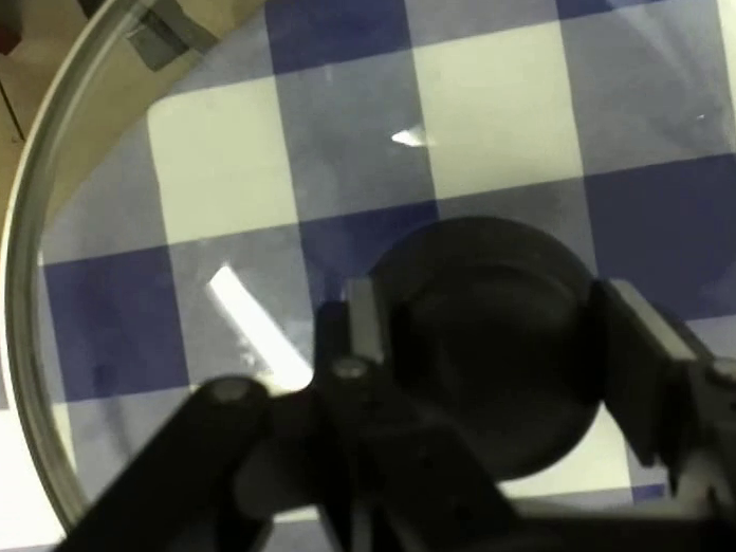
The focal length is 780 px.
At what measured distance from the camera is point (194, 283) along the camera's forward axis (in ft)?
0.755

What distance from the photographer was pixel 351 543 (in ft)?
0.385

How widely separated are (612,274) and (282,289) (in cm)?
9.3

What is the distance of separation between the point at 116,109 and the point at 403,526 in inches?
6.55

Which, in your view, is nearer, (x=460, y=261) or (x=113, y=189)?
(x=460, y=261)

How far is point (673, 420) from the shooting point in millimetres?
136

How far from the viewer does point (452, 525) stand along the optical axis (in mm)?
88

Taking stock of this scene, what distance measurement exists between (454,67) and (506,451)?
0.109 metres

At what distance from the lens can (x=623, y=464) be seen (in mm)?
219

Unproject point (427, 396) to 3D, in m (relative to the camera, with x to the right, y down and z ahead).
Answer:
(0.012, 0.024, 0.158)

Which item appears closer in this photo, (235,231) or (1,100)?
(235,231)

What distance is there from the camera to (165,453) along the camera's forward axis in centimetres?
10.4

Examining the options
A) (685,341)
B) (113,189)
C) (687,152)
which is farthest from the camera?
(113,189)

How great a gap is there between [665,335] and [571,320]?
19 millimetres

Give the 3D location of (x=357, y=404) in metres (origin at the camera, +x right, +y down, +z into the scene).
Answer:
(-0.002, 0.019, 0.118)

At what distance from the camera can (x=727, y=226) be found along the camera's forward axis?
0.210 meters

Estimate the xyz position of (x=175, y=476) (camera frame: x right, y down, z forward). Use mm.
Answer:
(-25, 26, 100)

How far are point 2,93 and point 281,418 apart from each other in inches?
39.75

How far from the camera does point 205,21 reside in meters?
0.217

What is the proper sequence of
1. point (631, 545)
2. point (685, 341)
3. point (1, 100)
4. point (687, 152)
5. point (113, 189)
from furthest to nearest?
point (1, 100) > point (113, 189) > point (687, 152) > point (685, 341) > point (631, 545)

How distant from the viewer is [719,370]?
130mm

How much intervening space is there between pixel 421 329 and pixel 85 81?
0.109 m
